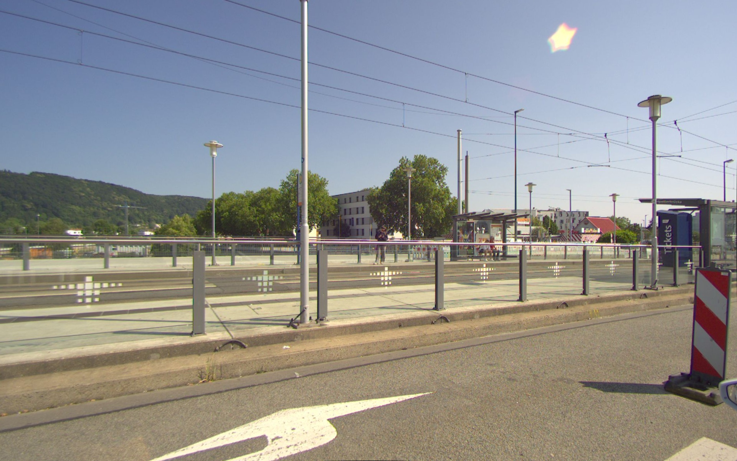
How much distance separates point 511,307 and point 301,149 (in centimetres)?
435

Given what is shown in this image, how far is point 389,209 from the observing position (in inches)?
3113

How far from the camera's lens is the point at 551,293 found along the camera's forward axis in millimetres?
7513

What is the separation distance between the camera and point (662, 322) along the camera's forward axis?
21.3ft

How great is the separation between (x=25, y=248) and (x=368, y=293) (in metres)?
11.4

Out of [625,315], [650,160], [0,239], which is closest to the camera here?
[0,239]

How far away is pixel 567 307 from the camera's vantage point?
692 cm

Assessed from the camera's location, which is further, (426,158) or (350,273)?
(426,158)

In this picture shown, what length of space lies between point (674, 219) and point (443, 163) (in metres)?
70.4

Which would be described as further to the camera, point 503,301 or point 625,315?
point 625,315

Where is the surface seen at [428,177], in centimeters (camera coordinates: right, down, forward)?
(1122, -1065, 7470)

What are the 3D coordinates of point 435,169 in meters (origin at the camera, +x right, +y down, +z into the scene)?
(13.54, -12.73, 79.37)

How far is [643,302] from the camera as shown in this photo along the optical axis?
8.21 m

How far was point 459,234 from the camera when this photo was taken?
19.8m

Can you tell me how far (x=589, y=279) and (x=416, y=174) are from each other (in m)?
66.5

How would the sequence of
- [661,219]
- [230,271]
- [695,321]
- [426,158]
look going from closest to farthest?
[695,321] < [661,219] < [230,271] < [426,158]

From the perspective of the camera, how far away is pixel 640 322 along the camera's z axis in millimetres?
6513

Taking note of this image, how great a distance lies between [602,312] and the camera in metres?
7.29

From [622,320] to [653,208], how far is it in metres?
5.53

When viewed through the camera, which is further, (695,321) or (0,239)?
(695,321)

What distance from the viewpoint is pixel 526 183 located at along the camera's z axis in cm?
2316

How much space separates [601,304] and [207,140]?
1346 centimetres

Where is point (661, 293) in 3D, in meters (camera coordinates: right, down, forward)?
(6.80, 1.36, 8.84)
